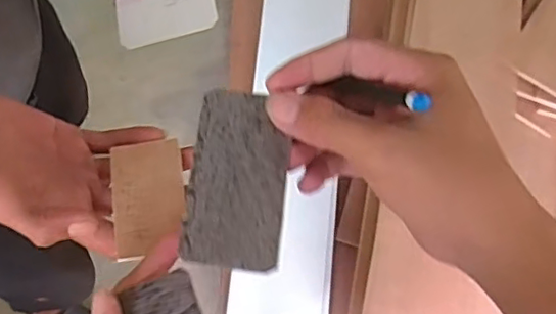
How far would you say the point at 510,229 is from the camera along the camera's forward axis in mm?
287

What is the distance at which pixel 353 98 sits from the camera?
0.34 meters

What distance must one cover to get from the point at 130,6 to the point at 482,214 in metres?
0.31

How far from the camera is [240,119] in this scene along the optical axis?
0.33 m

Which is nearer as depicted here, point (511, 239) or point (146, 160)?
point (511, 239)

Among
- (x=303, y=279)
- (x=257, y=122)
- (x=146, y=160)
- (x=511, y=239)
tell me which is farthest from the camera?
(x=303, y=279)

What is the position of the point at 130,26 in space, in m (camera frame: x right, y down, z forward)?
(-0.114, -0.101, 0.470)

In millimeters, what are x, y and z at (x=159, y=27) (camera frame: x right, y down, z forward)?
(-91, -99, 468)

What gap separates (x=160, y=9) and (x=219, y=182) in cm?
21.6

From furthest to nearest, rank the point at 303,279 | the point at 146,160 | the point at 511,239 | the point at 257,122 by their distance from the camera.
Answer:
the point at 303,279 → the point at 146,160 → the point at 257,122 → the point at 511,239

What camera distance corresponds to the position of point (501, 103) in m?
1.54

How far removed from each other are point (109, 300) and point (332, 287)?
1155 mm

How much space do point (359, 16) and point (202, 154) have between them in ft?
5.42

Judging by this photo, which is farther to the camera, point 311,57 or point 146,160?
point 146,160

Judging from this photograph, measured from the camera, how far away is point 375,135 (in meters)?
0.29

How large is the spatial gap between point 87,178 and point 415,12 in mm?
1240

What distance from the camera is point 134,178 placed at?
1.226 ft

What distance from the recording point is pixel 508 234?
28.6 cm

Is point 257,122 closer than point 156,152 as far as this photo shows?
Yes

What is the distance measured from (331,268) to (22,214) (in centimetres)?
114.1

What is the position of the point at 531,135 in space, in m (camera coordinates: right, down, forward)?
(0.602, -0.046, 1.595)

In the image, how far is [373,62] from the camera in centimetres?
32.0

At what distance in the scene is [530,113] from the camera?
161.5 cm
